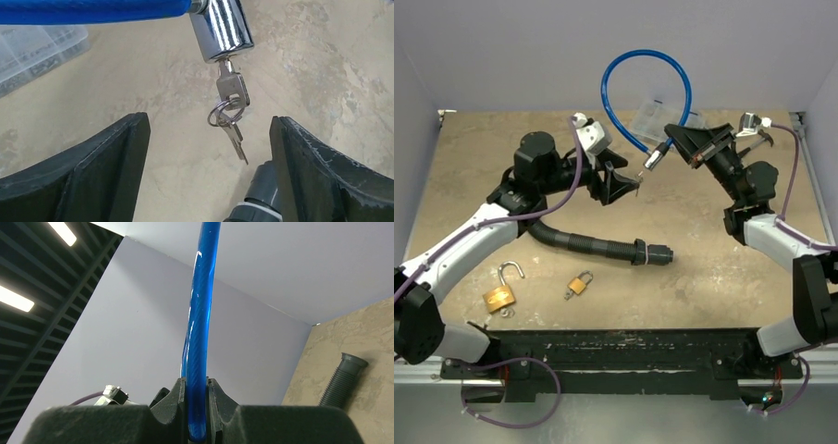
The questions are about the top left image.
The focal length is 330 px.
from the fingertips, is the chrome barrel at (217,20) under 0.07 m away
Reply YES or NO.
YES
